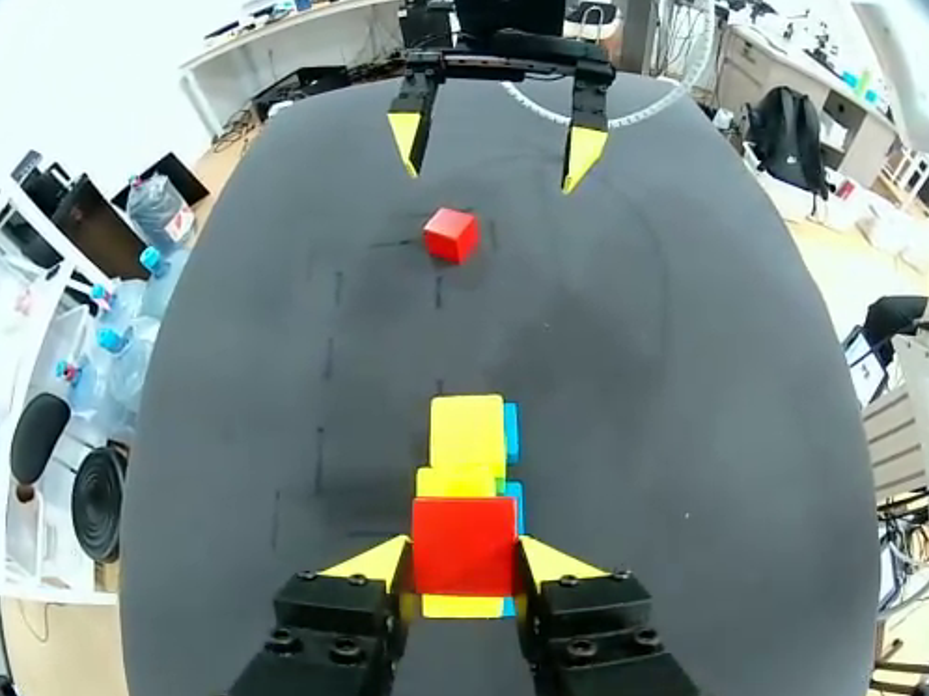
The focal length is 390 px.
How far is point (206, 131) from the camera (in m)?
1.842
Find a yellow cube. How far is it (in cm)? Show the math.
Location: (467, 435)
Edge pixels: (429, 437), (504, 437)
Size in pixels = 504 − 429 = 75 px
Actual size ≈ 3.0 cm
Depth = focal length × actual size ÷ size in pixels = 390 × 3.0 ÷ 75 = 15.6 cm
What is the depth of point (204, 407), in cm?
28.0
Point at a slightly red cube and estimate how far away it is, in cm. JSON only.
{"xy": [450, 234], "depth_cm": 28.0}
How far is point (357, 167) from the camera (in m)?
0.376
